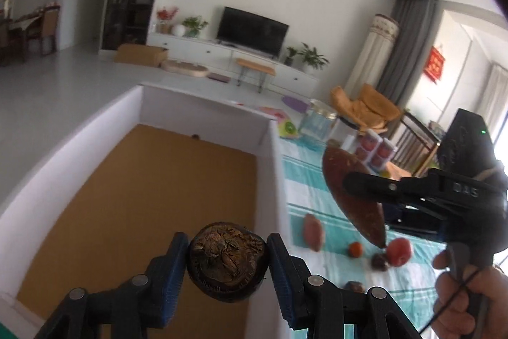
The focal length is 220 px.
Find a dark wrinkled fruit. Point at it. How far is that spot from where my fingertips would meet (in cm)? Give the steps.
Where the fingertips would meet: pixel (225, 239), depth ≈ 13.1 cm
Dark wrinkled fruit: pixel (227, 266), depth ≈ 9.7 cm
Forward = object depth - fingertip depth = 9.7 - 13.1 = -3.4 cm
Right of the fingertips ≈ 0.1 cm
Down from the fingertips ≈ 0.4 cm
Total distance = sqrt(forward^2 + right^2 + down^2) = sqrt((-3.4)^2 + 0.1^2 + 0.4^2) = 3.4 cm
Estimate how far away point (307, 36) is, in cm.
229.1
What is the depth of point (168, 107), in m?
0.45
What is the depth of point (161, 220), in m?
0.31
